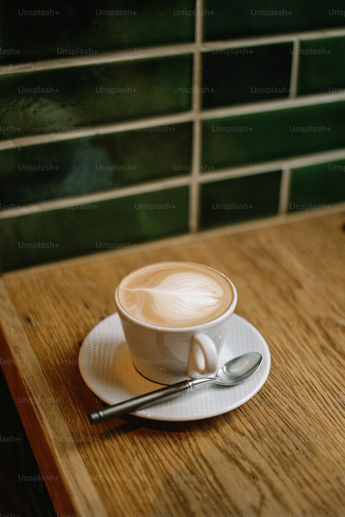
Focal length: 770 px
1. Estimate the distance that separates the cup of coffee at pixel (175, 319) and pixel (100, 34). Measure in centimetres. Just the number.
28.6
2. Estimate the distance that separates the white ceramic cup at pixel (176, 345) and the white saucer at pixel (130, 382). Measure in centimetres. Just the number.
5.9
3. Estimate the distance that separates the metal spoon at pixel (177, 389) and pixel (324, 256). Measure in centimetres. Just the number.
29.6
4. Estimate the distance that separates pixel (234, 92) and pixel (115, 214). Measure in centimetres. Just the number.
17.5
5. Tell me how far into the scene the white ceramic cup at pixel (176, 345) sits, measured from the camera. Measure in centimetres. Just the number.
58.2
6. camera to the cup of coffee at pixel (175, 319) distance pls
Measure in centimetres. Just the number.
58.9
